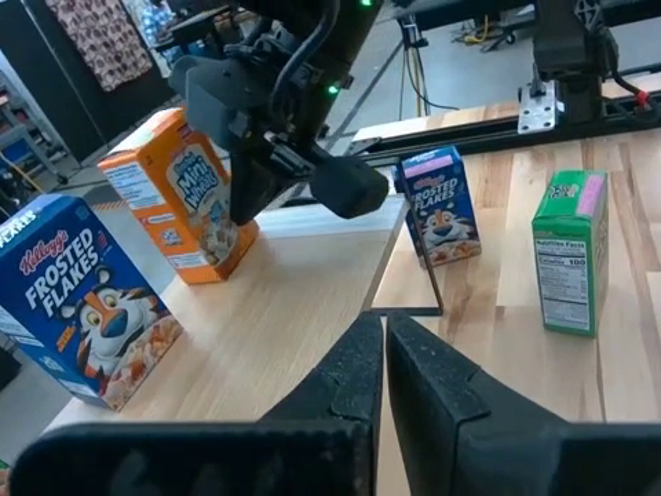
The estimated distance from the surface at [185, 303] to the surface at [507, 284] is 31.3cm.
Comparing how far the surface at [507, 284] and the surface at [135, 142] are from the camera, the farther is the surface at [507, 284].
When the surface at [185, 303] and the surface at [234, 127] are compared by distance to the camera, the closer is the surface at [234, 127].
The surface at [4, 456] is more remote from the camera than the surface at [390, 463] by 141.1cm.
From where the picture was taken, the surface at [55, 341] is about 25.5cm away.
